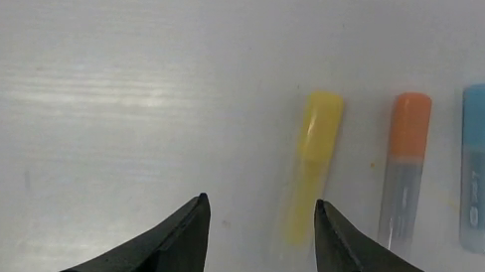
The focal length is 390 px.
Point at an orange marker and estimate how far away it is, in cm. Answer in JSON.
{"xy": [412, 106], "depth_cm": 25.1}
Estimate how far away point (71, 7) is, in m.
0.231
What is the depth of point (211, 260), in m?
0.262
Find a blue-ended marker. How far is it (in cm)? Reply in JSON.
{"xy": [481, 98], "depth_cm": 25.8}
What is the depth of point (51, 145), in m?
0.239
